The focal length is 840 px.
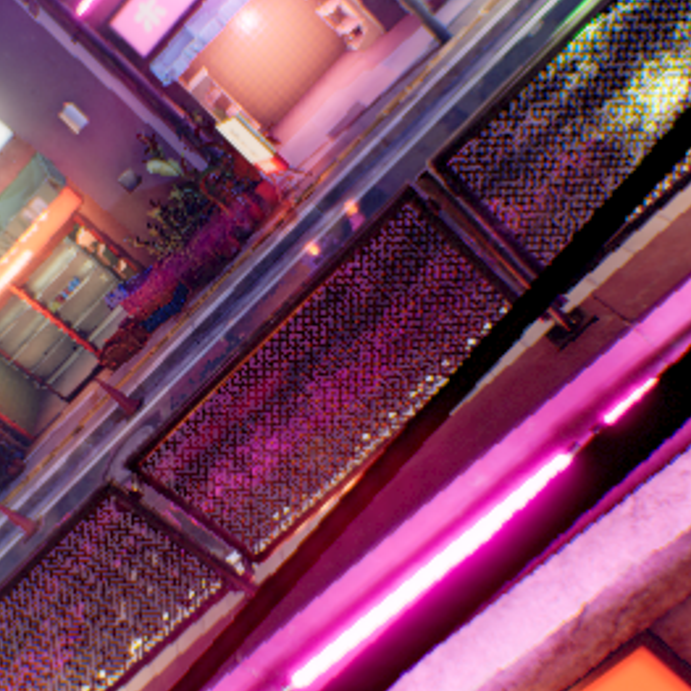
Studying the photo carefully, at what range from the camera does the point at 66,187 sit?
14111 mm

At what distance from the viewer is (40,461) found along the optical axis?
14849 millimetres

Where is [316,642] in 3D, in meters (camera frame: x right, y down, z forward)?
(-0.22, 1.83, 5.21)

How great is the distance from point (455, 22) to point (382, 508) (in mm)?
10822

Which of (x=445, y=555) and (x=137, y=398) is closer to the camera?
(x=445, y=555)

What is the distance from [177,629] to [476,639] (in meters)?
1.96

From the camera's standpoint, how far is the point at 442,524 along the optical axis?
16.5 feet

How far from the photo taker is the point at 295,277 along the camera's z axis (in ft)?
40.4

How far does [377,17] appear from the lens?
1639cm

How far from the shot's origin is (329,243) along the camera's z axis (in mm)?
12219

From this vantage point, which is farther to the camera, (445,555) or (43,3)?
(43,3)

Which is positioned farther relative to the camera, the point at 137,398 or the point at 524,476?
the point at 137,398

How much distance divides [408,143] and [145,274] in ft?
16.8

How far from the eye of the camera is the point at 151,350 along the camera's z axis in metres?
14.3

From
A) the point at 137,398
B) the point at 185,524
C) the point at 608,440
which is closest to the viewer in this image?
the point at 608,440

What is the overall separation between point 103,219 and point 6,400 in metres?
4.90

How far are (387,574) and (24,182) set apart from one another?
1102cm

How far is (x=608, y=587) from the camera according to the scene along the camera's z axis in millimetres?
4772

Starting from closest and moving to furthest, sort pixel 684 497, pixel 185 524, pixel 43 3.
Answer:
1. pixel 684 497
2. pixel 185 524
3. pixel 43 3

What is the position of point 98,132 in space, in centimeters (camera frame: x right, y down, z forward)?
(-421, -357, 1367)

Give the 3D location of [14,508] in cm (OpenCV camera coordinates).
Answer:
(-591, 290, 1412)

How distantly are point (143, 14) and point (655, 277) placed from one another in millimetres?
12967

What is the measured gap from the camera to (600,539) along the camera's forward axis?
4.99 metres
